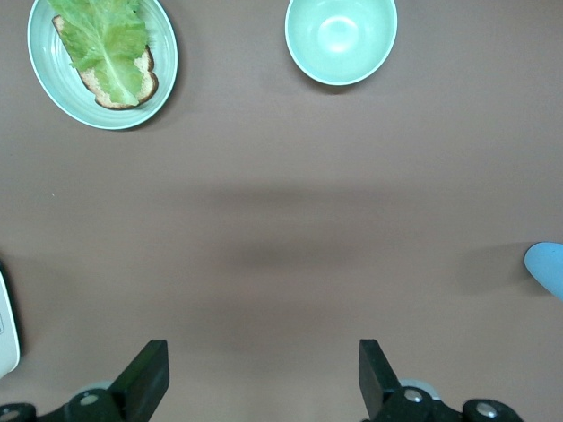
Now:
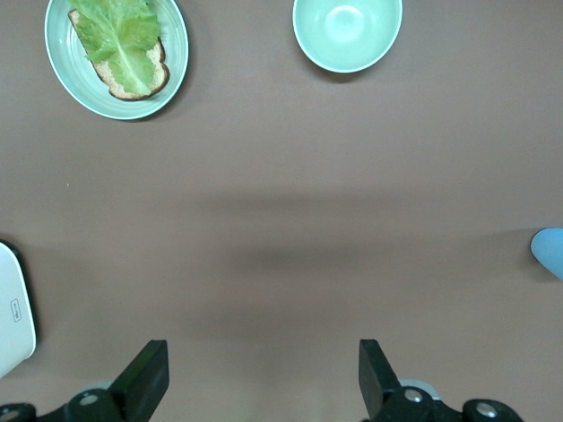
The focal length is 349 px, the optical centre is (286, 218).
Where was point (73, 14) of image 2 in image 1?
[57, 20]
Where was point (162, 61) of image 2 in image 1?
[151, 69]
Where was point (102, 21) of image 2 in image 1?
[88, 28]
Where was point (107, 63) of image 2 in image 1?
[93, 71]
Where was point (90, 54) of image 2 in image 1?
[75, 61]
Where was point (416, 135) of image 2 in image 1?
[410, 148]
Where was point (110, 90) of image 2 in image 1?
[97, 99]
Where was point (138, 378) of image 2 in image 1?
on the gripper
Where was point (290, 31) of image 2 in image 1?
[282, 41]
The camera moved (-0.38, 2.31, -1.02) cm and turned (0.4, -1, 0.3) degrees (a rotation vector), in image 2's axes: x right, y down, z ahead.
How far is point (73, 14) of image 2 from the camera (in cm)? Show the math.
Match in image 1: (57, 20)
Lens distortion: small
Corrected for the turn = (57, 20) rotated by (-0.4, 1, -0.3) degrees = (65, 27)
Shift in y = 27 − 14 = 13 px
Pixels from centre = 27 − 218 = -191 px
Depth = (focal length × move down − pixels from centre × move ahead) / shift = (349 × 2.31 − (-191) × (-1.02)) / 13 = (806.19 − 194.82) / 13 = 611.37 / 13 = 47.0 cm
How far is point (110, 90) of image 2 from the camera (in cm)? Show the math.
Match in image 1: (97, 99)
Lens distortion: small
Corrected for the turn = (97, 99) rotated by (-0.4, 1, -0.3) degrees = (105, 104)
Shift in y = 104 − 90 = 14 px
Pixels from centre = 104 − 218 = -114 px
Depth = (focal length × move down − pixels from centre × move ahead) / shift = (349 × 2.31 − (-114) × (-1.02)) / 14 = (806.19 − 116.28) / 14 = 689.91 / 14 = 49.3 cm
